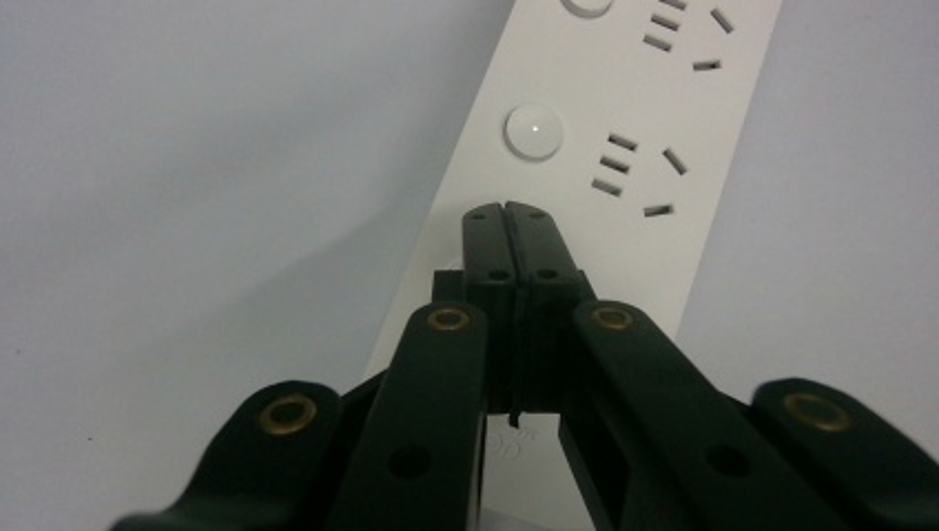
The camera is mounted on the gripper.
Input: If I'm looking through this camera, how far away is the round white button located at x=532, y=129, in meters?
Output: 0.121 m
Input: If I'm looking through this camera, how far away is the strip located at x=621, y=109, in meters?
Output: 0.124 m
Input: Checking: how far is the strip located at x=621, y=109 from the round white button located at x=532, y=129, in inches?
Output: 1.0 in
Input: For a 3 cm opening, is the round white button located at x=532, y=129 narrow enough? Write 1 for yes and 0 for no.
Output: 1
